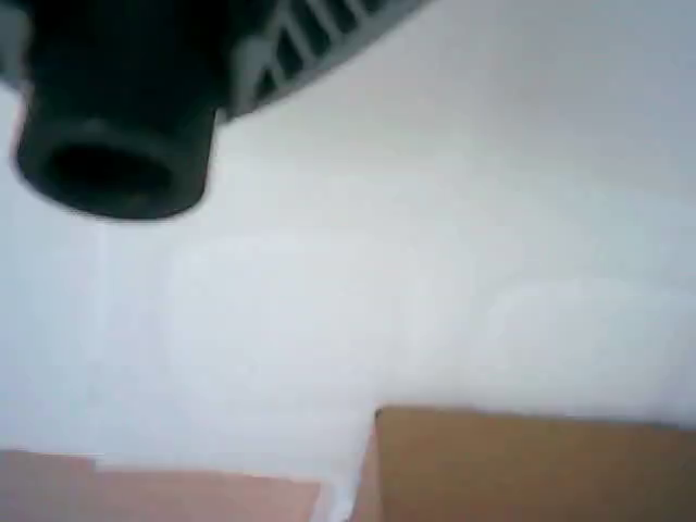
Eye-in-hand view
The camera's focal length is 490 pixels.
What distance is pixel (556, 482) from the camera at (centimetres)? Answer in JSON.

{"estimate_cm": 17.9}

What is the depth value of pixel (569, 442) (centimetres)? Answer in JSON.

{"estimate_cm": 18.9}

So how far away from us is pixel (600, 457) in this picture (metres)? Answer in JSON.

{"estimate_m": 0.184}

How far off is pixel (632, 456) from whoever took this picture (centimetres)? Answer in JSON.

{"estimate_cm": 18.4}

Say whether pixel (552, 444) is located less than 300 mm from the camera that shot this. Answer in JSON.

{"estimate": true}

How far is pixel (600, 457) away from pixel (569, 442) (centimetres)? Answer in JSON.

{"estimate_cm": 1.2}

